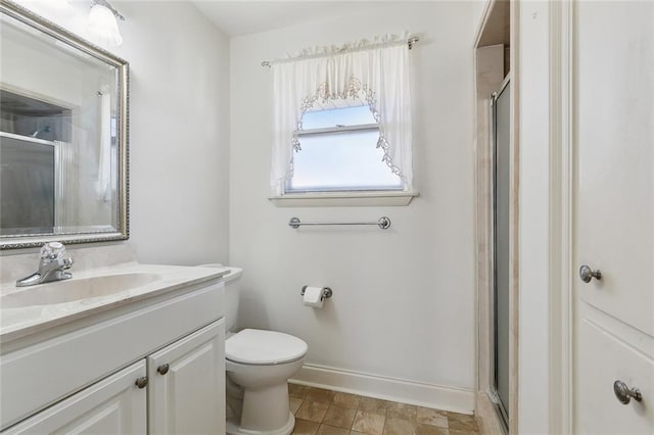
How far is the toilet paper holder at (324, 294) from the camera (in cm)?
190.3
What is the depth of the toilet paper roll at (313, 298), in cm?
185.4
